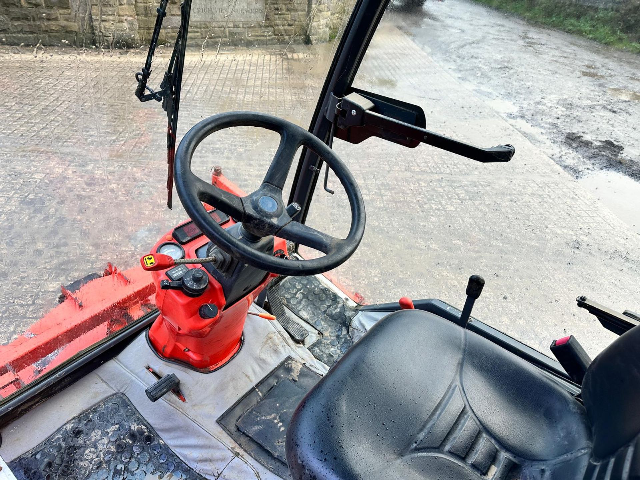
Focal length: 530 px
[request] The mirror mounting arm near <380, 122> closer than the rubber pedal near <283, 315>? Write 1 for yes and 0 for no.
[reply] 1
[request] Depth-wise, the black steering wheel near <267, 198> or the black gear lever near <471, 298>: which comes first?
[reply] The black steering wheel
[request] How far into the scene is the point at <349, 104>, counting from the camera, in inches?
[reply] 46.4 in
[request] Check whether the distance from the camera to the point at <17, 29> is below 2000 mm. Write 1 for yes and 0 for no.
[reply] 1
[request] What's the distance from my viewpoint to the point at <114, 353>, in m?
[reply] 1.226 m
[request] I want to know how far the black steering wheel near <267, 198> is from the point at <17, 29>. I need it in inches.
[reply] 20.9 in
